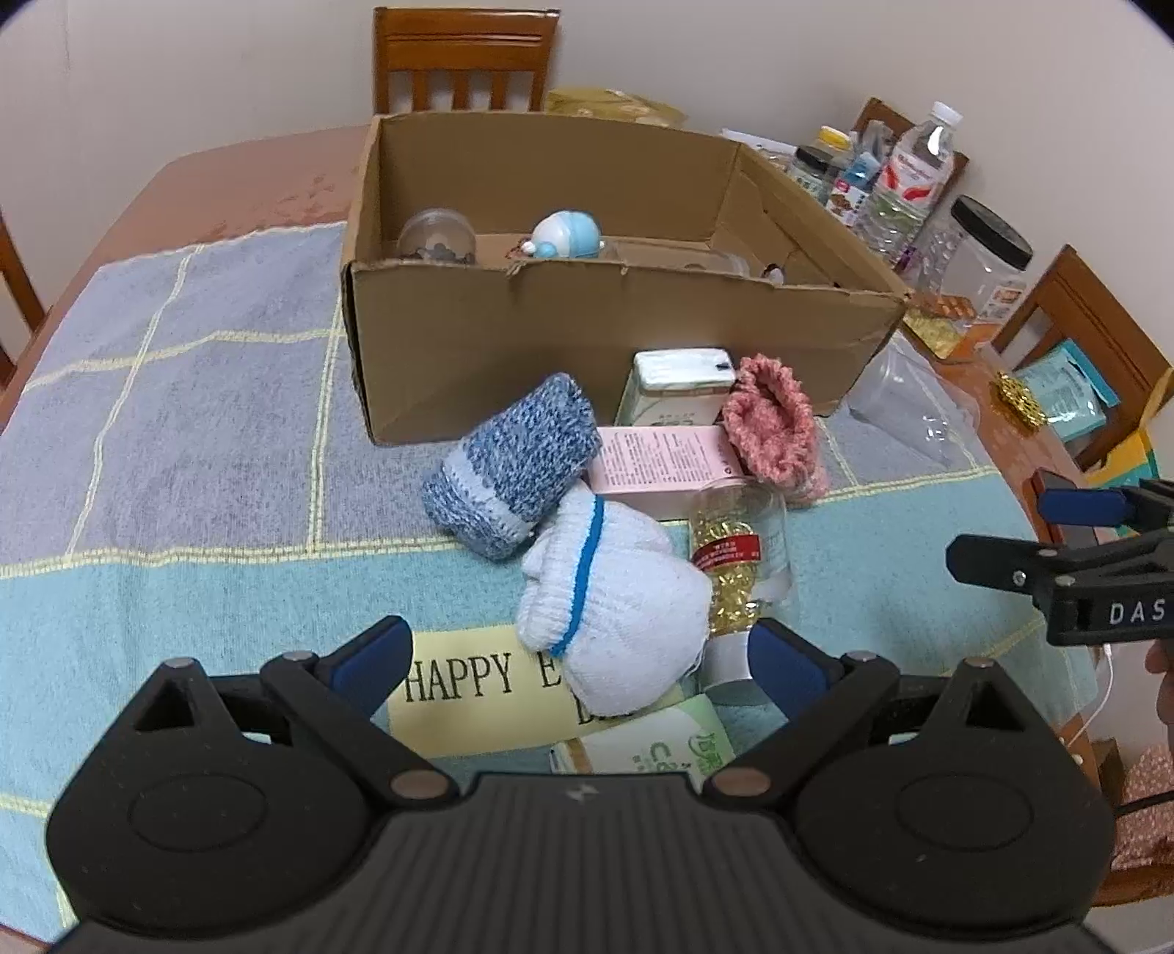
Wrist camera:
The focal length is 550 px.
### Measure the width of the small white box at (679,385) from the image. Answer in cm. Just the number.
5.0

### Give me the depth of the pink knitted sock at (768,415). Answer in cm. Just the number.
24.4

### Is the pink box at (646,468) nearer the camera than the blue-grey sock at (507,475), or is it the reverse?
blue-grey sock

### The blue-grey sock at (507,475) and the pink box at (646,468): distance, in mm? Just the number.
73

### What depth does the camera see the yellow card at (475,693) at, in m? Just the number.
0.204

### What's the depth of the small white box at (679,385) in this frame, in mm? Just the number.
237

